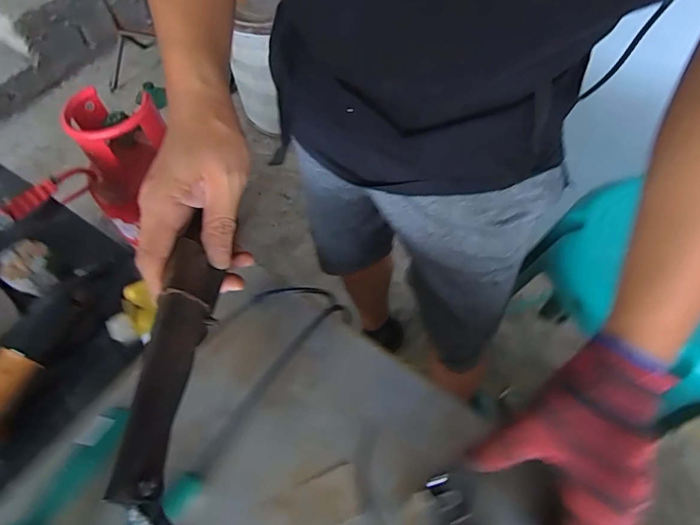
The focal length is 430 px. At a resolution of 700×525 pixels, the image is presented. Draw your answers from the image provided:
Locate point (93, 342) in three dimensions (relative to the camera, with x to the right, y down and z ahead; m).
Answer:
(-0.370, 0.114, 0.617)

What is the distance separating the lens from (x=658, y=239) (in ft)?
0.997

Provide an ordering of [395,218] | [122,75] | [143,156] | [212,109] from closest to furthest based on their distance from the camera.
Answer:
1. [212,109]
2. [395,218]
3. [143,156]
4. [122,75]

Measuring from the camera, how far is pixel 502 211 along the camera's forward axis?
50.8 cm

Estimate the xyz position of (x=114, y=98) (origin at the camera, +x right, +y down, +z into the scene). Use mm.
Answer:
(-1072, -751, 1895)

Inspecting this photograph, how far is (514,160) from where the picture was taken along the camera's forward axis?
44.0cm

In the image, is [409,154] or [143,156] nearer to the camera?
[409,154]

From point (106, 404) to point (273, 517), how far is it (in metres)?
0.186

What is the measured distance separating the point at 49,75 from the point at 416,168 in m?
2.134

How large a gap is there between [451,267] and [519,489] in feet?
0.891

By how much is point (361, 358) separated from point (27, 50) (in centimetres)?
219.1

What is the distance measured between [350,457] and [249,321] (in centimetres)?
16.5

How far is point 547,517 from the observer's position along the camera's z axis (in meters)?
0.351

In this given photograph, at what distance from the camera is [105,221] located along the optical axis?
5.133 ft

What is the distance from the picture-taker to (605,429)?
0.954 feet

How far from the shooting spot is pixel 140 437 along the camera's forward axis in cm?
20.4

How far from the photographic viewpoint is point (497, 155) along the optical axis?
0.439 metres

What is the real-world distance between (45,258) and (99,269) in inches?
3.06

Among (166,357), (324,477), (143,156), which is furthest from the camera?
(143,156)

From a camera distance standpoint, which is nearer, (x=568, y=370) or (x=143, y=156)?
(x=568, y=370)

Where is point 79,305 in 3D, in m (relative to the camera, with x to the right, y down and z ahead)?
(-0.402, 0.063, 0.635)

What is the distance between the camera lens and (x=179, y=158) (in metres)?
0.286

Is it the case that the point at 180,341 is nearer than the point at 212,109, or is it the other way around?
the point at 180,341
